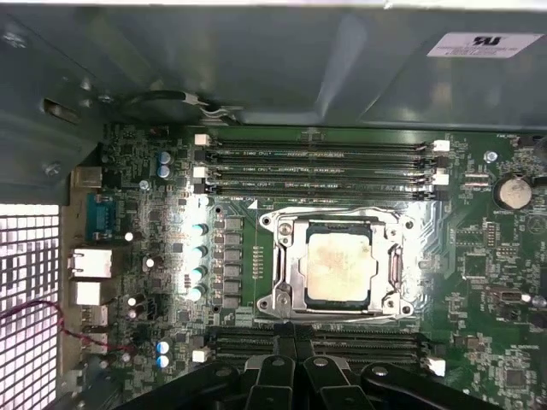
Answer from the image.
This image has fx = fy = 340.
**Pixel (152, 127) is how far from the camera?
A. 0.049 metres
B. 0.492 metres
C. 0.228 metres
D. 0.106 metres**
C

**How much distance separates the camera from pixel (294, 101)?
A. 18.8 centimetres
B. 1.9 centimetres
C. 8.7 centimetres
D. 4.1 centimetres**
A

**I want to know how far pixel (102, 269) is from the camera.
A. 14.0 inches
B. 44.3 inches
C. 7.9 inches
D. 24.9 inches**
C

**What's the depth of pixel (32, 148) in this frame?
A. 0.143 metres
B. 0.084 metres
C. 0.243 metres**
A

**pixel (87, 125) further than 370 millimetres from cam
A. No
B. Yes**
A

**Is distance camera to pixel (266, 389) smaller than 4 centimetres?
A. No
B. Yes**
A

